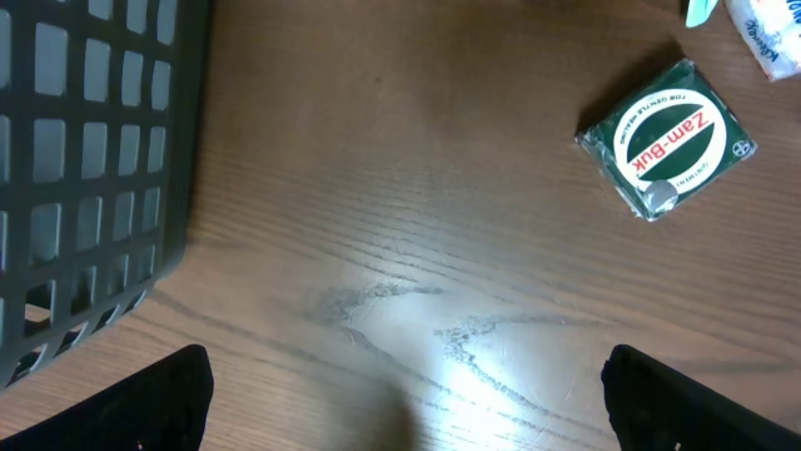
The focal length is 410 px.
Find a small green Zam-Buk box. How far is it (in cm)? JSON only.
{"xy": [671, 139], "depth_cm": 21.4}
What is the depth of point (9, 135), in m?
0.147
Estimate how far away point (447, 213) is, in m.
0.267
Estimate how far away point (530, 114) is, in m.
0.247
